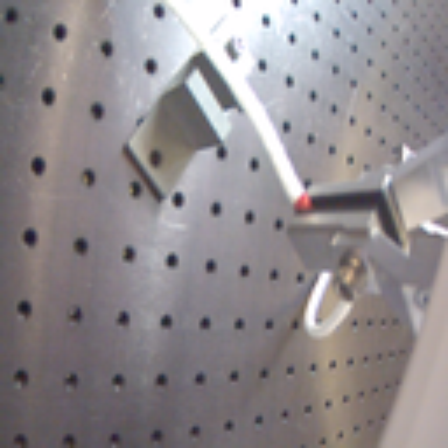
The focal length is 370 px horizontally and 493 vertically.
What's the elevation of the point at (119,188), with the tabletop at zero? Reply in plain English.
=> Relative to the tabletop, the height of the point at (119,188) is 0.0 cm.
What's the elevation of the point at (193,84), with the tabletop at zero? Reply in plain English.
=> Relative to the tabletop, the height of the point at (193,84) is 2.9 cm.
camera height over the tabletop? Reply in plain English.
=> The camera is 17.4 cm above the tabletop.
